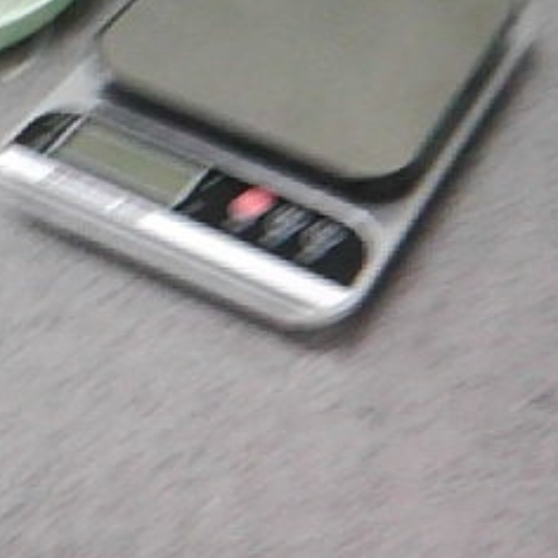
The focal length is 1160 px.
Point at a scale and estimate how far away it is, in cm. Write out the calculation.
Pixel: (258, 126)
Edges: (128, 4), (430, 199)
Size in the image = √((430 − 128)² + (199 − 4)²) = 359 px
Real size ≈ 14.2 cm
Depth = focal length × real size ÷ size in the image = 1160 × 14.2 ÷ 359 = 45.9 cm
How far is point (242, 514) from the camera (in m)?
0.364
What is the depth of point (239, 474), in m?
0.373
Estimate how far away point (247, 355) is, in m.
0.402
